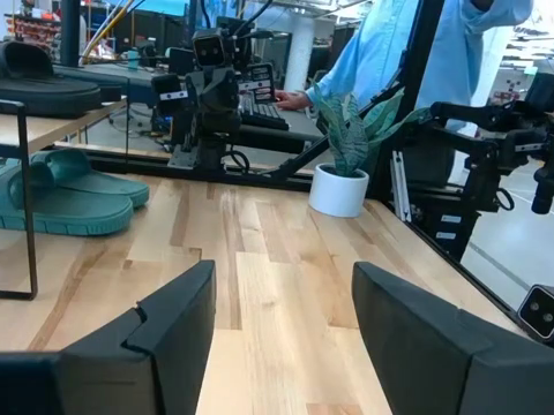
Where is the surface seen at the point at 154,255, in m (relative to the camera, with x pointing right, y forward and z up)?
(-0.148, 0.439, -0.058)

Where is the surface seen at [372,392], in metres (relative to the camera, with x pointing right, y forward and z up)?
(0.078, 0.314, -0.154)

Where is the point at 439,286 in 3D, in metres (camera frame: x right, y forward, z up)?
(0.214, 0.509, -0.105)

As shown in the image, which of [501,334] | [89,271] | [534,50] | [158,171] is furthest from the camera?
[534,50]

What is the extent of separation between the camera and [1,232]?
0.420m

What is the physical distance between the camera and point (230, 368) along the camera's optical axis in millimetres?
305

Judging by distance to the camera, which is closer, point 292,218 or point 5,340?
point 5,340

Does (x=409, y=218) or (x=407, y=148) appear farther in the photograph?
(x=407, y=148)

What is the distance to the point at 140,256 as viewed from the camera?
431 millimetres

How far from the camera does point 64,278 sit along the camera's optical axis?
0.366m

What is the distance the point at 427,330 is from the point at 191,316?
46 mm

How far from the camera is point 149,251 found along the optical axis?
0.446 m

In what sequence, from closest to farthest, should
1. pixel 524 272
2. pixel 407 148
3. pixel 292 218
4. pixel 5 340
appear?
pixel 5 340 → pixel 292 218 → pixel 407 148 → pixel 524 272

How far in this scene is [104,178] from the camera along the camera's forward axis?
1.890 ft

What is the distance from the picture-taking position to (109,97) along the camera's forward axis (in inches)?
21.48

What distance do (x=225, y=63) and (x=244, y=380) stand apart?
449 millimetres

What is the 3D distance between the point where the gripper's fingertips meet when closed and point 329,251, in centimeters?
44.1

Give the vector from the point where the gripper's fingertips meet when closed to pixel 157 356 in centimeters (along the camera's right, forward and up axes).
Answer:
(-2.2, -5.1, -0.4)

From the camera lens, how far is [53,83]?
0.465 meters

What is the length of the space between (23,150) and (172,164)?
1.467ft

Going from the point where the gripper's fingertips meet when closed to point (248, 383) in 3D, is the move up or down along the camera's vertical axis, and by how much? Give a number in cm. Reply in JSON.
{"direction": "down", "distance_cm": 12.0}

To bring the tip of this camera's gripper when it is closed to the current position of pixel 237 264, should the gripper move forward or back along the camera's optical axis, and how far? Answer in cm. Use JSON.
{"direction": "forward", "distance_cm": 34.8}

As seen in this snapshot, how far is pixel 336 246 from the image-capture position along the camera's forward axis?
56.4cm

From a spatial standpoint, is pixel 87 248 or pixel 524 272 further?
pixel 524 272

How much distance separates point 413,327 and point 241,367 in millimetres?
265

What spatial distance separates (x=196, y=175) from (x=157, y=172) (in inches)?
2.96

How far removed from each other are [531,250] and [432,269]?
99.47 inches
